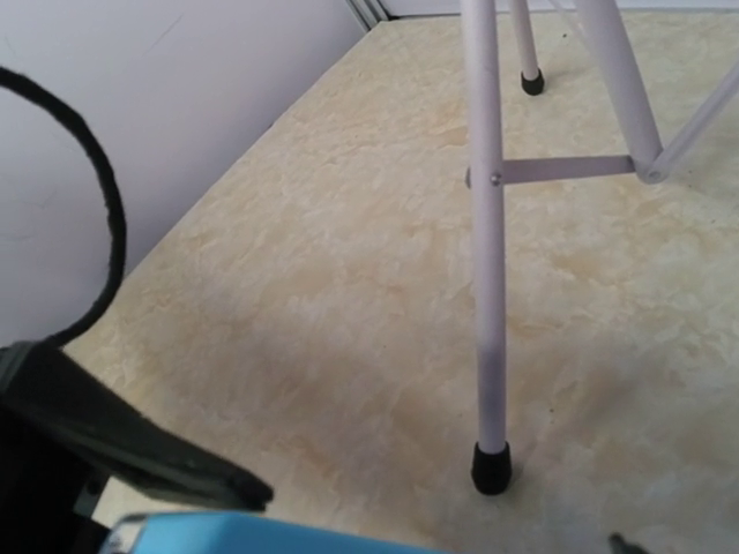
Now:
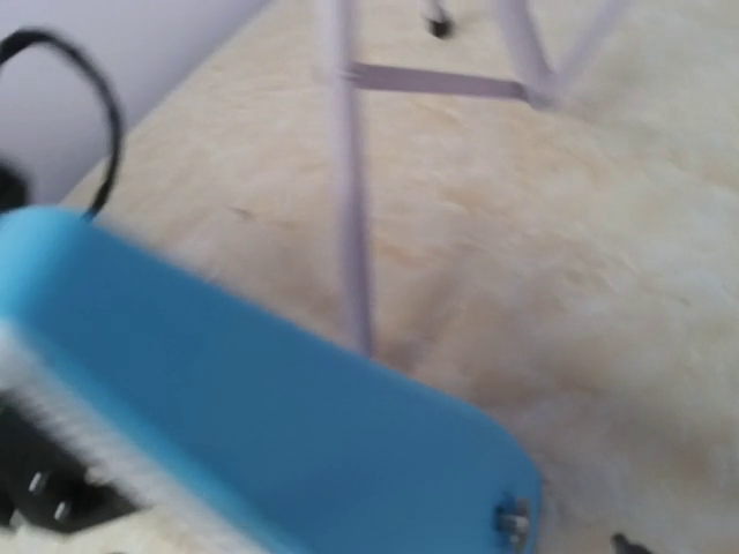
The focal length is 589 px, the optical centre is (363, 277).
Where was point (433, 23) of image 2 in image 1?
[524, 80]
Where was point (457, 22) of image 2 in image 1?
[546, 78]
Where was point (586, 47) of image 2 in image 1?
[697, 124]
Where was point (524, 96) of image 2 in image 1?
[634, 169]
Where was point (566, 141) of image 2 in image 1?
[672, 208]
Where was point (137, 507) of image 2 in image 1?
out of view
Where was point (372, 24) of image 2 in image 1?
[459, 78]
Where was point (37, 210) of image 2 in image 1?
moved
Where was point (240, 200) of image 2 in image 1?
[342, 260]
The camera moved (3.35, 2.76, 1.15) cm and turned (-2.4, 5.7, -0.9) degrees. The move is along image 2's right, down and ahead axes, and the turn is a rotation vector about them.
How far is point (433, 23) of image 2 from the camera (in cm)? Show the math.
Same point in image 1: (524, 80)
Lens distortion: too large to triangulate
Estimated depth: about 45.6 cm
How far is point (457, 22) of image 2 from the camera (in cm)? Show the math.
Same point in image 1: (546, 78)
Lens distortion: too large to triangulate
Estimated depth: about 48.1 cm
